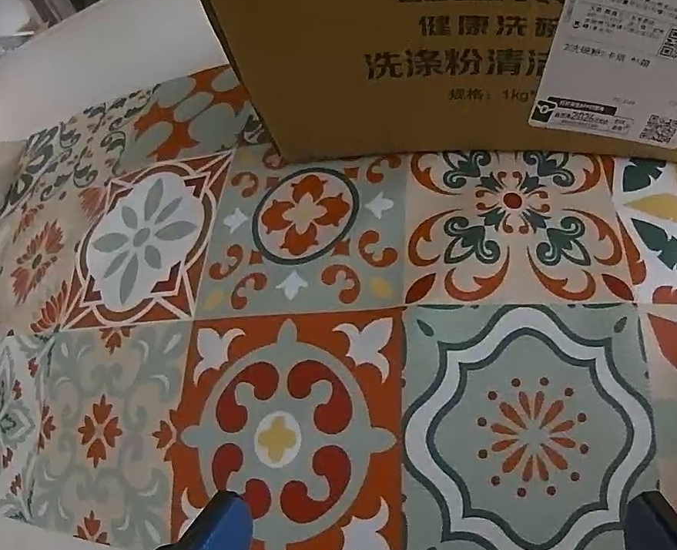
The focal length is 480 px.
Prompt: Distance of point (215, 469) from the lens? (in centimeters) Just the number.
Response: 16.9

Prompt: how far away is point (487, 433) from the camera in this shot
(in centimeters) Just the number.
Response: 15.0

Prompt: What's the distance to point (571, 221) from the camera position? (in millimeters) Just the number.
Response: 184

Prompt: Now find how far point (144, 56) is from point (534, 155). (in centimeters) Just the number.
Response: 33.2

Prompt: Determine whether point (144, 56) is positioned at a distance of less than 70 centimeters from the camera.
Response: yes

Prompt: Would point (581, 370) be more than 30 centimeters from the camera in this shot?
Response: no

